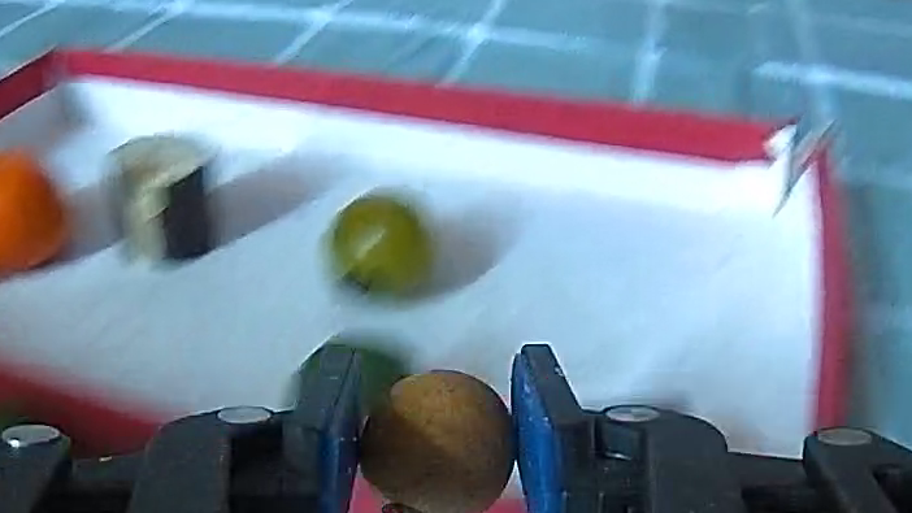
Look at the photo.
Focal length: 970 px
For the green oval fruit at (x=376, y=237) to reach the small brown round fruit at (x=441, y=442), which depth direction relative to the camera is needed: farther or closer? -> closer
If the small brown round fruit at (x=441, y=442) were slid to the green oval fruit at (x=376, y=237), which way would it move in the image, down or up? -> up
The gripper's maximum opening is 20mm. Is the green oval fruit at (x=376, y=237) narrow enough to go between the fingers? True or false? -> False
